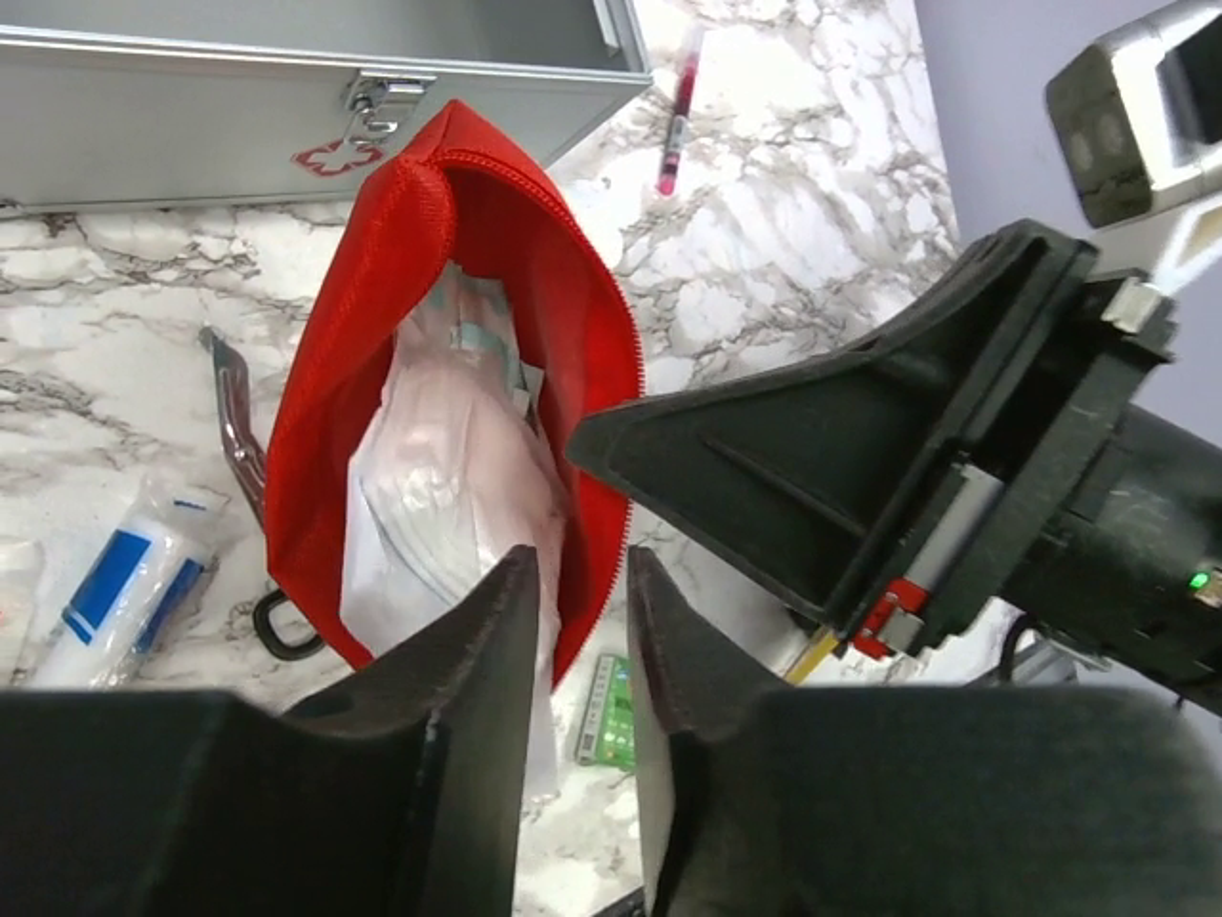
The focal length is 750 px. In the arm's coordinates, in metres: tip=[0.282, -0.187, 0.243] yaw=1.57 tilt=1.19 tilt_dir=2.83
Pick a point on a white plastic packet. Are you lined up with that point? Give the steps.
White plastic packet: at (451, 476)
Where the gripper would land, going straight down: (283, 595)
Gap right in the picture ≈ -0.007 m, ignoring height (the point only appears right of the landing spot because of the viewpoint)
Gap up in the picture ≈ 0.024 m
Picture right, in the arm's axes = (cos(yaw), sin(yaw)) = (cos(1.57), sin(1.57)) = (0.001, 1.000)
Picture up, in the arm's axes = (-sin(yaw), cos(yaw)) = (-1.000, 0.001)
Move = gap right * picture right + gap up * picture up = -0.007 * (0.001, 1.000) + 0.024 * (-1.000, 0.001) = (-0.024, -0.007) m
Goal = tip + move = (0.282, -0.187) + (-0.024, -0.007) = (0.258, -0.194) m
Distance to move = sqrt((-0.024)^2 + (-0.007)^2) = 0.025 m
Lined up (within 0.02 m)? 0.025 >= 0.02, so no
